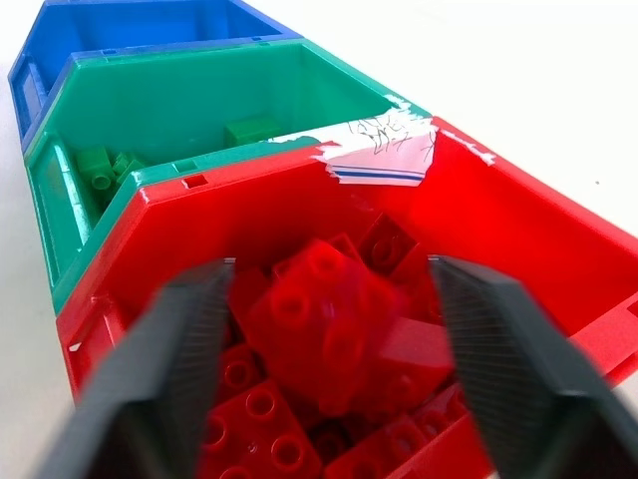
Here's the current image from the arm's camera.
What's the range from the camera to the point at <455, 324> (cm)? 8.8
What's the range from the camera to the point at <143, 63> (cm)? 20.5
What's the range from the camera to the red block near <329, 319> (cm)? 11.5
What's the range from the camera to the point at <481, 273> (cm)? 8.4
